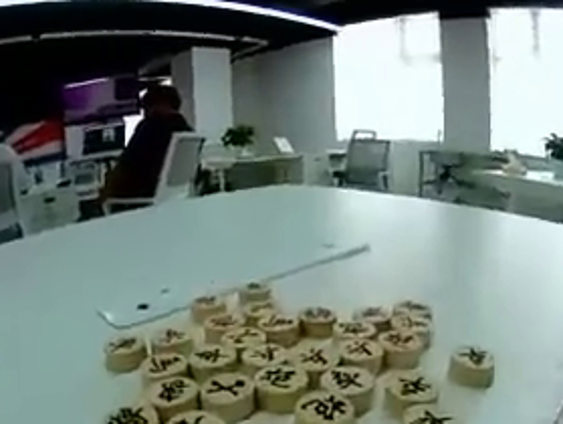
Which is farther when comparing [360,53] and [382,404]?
[360,53]

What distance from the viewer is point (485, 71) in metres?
4.307

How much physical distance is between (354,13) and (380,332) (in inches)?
227.35

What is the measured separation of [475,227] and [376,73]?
5144 mm

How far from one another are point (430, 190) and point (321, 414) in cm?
480.9

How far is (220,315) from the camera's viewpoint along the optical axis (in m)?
0.274

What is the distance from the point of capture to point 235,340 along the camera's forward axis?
23.8 centimetres

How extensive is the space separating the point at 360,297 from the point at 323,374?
14.0 cm

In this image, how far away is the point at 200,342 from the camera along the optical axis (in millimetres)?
257

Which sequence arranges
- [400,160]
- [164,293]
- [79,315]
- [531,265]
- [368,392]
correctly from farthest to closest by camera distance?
[400,160], [531,265], [164,293], [79,315], [368,392]

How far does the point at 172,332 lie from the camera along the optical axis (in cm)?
25.1

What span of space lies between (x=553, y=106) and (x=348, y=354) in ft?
15.474

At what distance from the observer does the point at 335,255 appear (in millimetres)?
445

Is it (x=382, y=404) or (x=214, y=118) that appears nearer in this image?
(x=382, y=404)

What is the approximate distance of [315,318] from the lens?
0.265 m

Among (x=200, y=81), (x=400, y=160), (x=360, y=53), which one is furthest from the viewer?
(x=200, y=81)

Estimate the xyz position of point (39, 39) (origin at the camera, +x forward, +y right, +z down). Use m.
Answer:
(4.409, -2.861, -2.352)

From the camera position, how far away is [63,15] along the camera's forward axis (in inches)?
160.22

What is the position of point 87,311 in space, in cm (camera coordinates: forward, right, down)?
(32.2, -16.1, 7.6)

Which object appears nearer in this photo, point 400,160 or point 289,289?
point 289,289

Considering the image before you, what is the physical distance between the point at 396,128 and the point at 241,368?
530.4 cm

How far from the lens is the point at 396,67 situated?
511.4 cm

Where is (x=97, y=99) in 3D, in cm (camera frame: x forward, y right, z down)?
(285.9, -129.3, -88.3)
